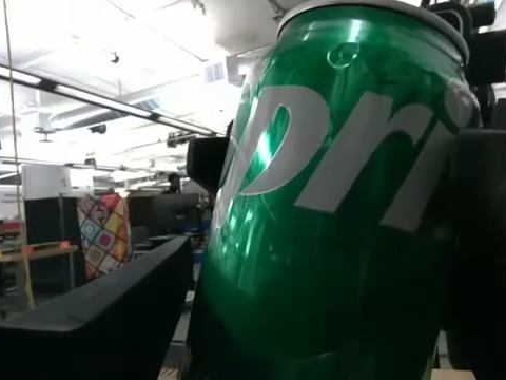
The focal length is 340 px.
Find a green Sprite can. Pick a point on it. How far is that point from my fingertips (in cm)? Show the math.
Where the fingertips would meet: pixel (309, 252), depth ≈ 11.0 cm
Green Sprite can: pixel (320, 296), depth ≈ 7.2 cm
Ahead = object depth − fingertip depth = 7.2 − 11.0 = -3.8 cm
Right of the fingertips ≈ -0.1 cm
Down from the fingertips ≈ 0.3 cm
Straight-line distance = √(ahead² + right² + down²) = √((-3.8)² + (-0.1)² + 0.3²) = 3.8 cm
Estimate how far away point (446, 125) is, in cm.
7.5
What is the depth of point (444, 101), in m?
0.076
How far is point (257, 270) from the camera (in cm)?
7.7
